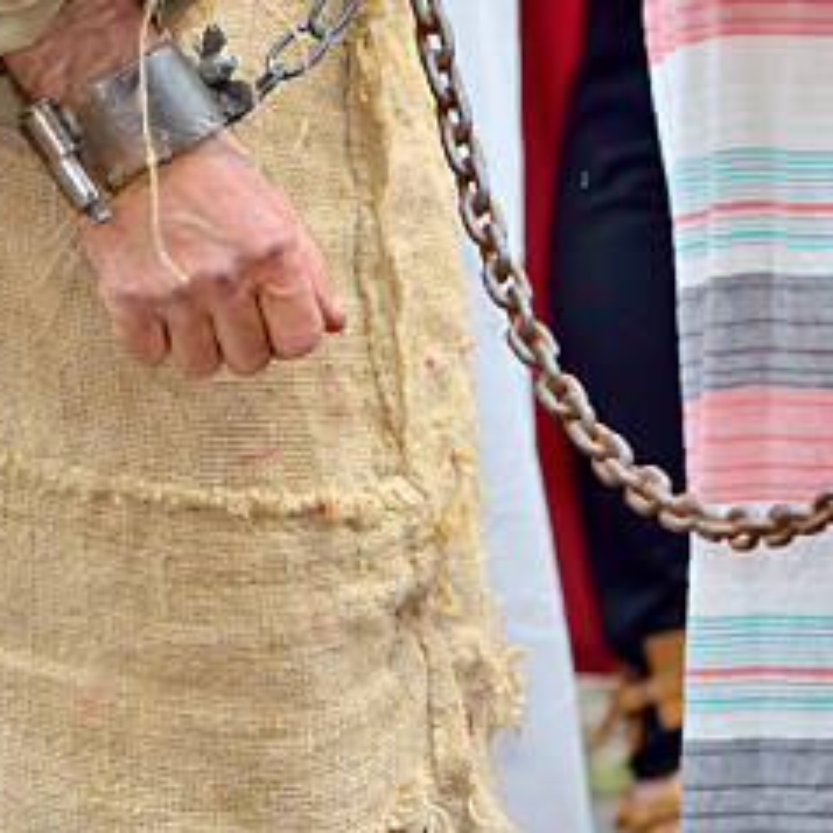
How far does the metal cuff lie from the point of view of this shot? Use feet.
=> Approximately 5.0 feet.
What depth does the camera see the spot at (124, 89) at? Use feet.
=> Approximately 5.0 feet.
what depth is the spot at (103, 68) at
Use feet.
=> Approximately 5.0 feet.
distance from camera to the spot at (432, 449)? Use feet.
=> Approximately 5.6 feet.
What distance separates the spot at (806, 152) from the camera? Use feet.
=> Approximately 6.1 feet.
